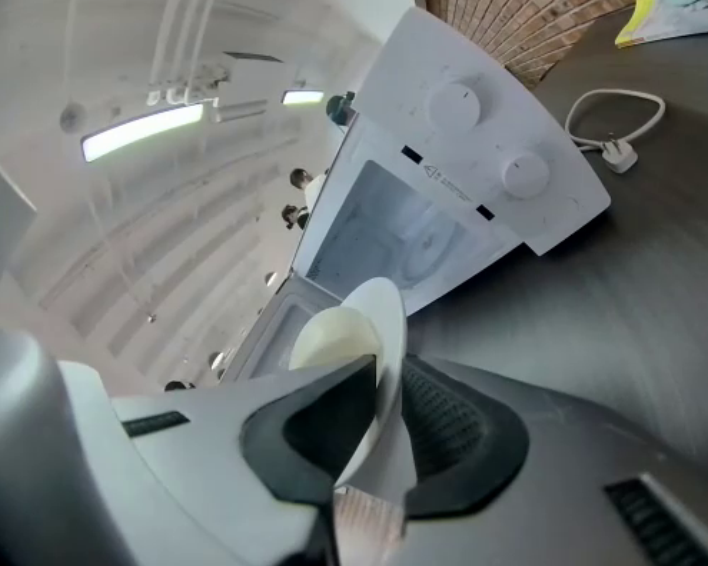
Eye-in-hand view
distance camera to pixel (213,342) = 5.190 metres
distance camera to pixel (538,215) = 0.151 metres
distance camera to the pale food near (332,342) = 0.145 metres
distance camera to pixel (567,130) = 0.183 metres
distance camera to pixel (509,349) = 0.191 metres
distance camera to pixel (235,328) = 5.424 metres
